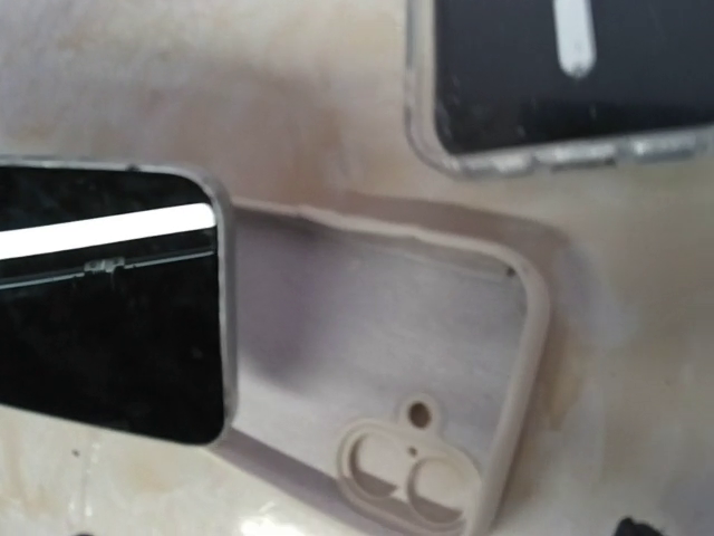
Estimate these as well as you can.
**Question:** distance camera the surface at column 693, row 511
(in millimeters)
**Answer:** about 101 mm

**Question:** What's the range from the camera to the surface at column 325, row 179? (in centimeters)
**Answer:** about 16.5 cm

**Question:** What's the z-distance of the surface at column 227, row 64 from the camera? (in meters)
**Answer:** about 0.198 m

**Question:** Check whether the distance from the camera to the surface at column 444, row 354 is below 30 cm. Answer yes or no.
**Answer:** yes

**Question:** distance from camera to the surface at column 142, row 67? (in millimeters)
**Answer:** about 230 mm

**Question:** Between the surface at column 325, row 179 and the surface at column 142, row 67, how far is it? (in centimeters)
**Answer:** about 12.2 cm

